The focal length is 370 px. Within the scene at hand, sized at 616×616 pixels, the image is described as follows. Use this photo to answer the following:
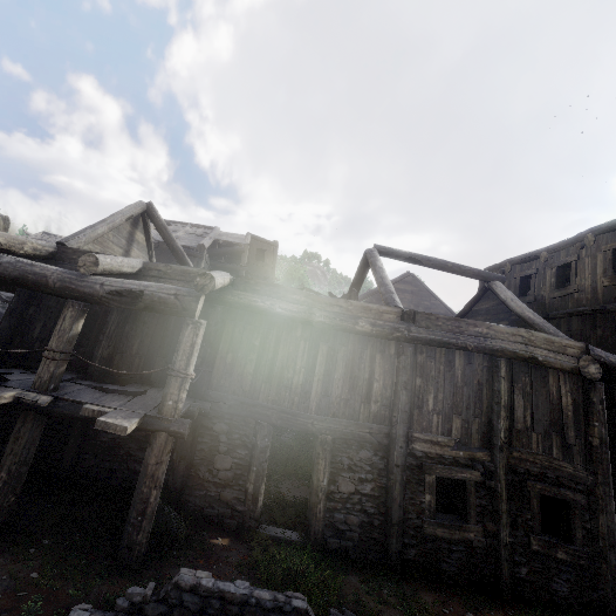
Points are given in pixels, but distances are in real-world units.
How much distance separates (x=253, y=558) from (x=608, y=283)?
13315mm

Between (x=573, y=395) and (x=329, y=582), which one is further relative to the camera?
(x=573, y=395)

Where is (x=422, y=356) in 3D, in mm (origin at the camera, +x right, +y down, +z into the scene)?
(2789, 1175, 9647)

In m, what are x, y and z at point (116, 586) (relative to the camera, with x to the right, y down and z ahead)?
(-2.91, 4.17, 5.75)

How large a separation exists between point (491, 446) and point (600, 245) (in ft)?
29.0

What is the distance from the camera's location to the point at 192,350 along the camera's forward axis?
22.5ft

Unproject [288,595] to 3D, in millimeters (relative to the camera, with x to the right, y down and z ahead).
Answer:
(-291, 3860, 5338)

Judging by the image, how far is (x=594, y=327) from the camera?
13.3 m

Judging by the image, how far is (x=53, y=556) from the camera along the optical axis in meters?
5.94

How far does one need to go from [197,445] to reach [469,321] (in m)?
7.30

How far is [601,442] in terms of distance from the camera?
964 cm

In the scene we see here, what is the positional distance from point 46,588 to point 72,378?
380cm

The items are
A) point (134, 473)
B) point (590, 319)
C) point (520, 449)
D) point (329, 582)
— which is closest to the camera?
point (329, 582)

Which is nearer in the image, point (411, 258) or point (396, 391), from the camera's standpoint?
point (396, 391)

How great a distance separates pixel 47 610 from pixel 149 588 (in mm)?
1348

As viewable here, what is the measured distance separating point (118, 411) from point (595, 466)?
10.7 meters

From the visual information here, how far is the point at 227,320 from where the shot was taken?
917 cm

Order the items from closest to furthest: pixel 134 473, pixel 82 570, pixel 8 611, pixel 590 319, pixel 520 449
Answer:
pixel 8 611
pixel 82 570
pixel 134 473
pixel 520 449
pixel 590 319

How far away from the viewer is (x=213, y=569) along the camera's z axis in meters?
6.88

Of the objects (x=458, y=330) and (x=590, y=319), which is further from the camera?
(x=590, y=319)

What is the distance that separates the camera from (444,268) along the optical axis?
14875 mm

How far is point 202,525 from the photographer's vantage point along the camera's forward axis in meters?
8.24

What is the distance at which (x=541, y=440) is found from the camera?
31.5 feet
